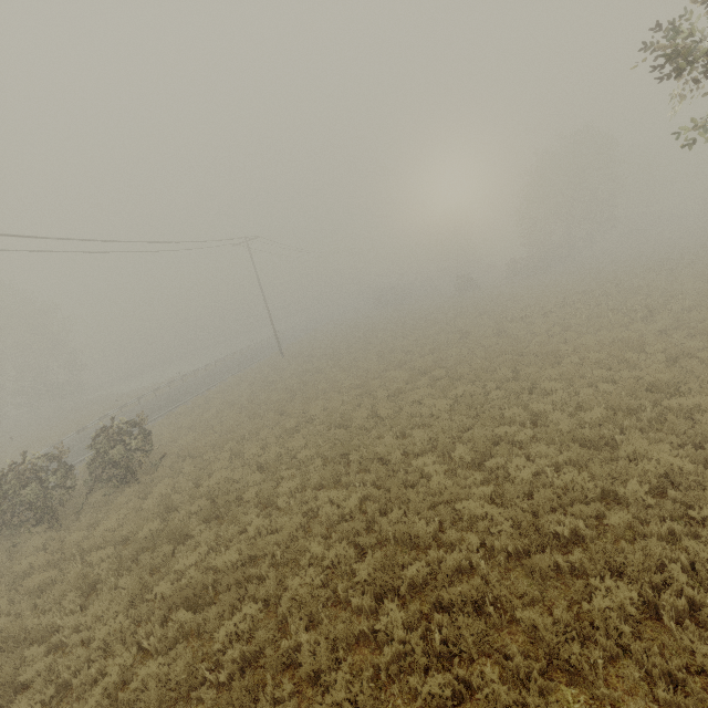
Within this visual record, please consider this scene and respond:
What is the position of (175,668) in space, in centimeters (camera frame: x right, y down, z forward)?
(-289, 508, 572)

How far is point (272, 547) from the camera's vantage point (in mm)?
8586

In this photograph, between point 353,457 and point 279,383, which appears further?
point 279,383

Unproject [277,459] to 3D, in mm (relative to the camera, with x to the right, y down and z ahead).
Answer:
(-2806, 3856, 12922)

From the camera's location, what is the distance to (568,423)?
974 centimetres

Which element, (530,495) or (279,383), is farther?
(279,383)

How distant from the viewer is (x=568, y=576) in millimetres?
5809

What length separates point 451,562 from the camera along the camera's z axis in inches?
251

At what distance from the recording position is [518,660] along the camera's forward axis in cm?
471

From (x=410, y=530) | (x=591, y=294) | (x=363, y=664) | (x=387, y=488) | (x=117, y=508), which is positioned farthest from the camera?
(x=591, y=294)

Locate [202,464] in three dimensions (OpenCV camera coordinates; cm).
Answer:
(-612, 446, 1435)

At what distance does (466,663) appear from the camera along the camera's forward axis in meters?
5.11

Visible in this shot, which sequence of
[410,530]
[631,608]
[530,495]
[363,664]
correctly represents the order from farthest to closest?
[530,495], [410,530], [363,664], [631,608]

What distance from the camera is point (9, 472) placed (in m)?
12.4

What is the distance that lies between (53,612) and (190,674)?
207 inches

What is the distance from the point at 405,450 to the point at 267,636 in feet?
20.2

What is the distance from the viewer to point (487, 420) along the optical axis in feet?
35.7

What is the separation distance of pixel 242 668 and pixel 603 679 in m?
5.28

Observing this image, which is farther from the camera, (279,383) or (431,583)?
(279,383)

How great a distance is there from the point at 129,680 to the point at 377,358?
19349 mm

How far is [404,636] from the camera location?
5.50 metres
